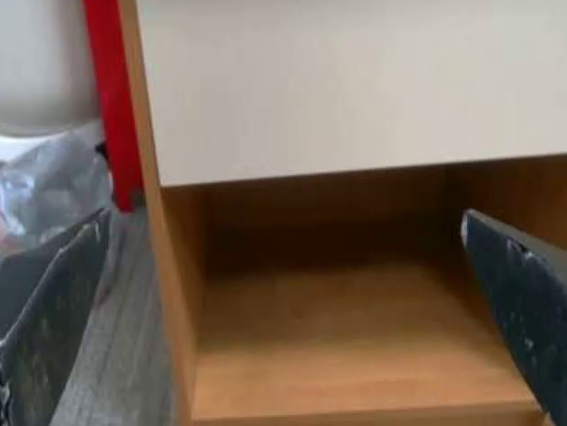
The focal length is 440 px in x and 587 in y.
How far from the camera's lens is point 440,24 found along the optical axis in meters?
0.314

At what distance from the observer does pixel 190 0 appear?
29.5 centimetres

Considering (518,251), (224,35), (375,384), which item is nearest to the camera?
(518,251)

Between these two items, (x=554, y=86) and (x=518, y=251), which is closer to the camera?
(x=518, y=251)

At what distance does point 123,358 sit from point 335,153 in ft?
1.360

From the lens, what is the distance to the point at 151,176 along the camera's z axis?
0.343 m

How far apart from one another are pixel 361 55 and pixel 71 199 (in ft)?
1.628

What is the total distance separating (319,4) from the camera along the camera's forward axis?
30.2 cm

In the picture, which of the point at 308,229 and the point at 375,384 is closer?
the point at 375,384

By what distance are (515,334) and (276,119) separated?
0.244 metres

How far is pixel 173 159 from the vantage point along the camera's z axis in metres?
0.338

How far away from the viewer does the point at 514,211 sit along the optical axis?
1.707 ft

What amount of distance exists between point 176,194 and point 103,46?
46.2cm

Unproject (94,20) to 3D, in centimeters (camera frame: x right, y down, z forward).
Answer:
(-33.1, -25.3, 75.0)

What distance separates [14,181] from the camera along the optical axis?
2.041ft

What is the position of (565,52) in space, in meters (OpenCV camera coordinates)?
(0.198, -0.085, 0.330)

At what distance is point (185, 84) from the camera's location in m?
0.316
